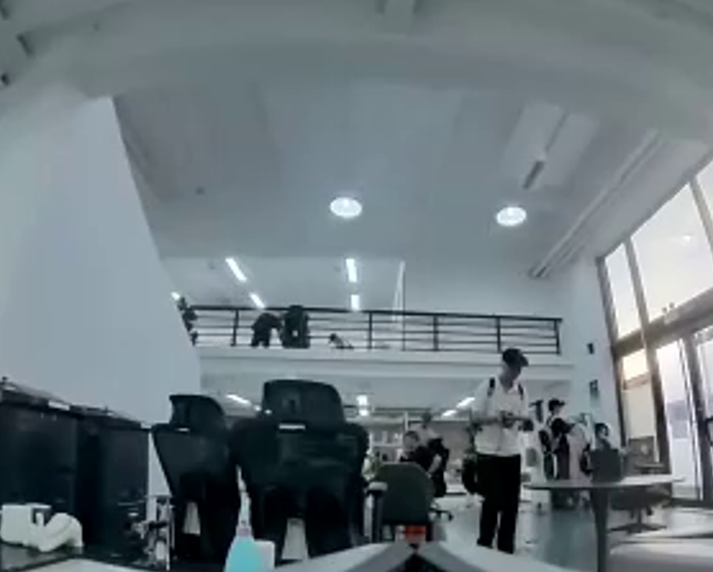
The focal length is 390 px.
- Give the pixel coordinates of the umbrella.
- umbrella not found
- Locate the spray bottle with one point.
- (244, 557)
